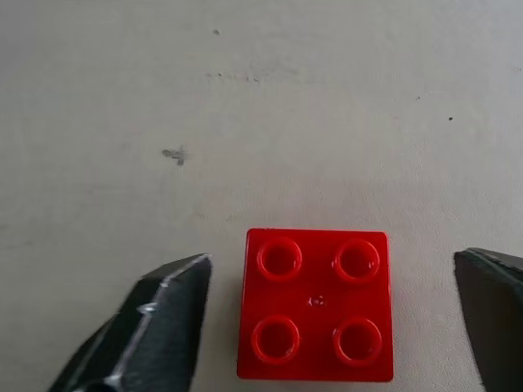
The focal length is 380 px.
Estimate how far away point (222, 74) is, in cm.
13.9
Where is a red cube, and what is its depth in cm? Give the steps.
Location: (315, 322)
Endpoints: (314, 380), (318, 231)
Span in pixels = √((318 − 314)² + (380 − 231)²) = 149 px
True span ≈ 3.4 cm
Distance = focal length × true span ÷ span in pixels = 380 × 3.4 ÷ 149 = 8.7 cm
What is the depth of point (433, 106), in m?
0.14
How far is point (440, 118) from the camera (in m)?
0.14
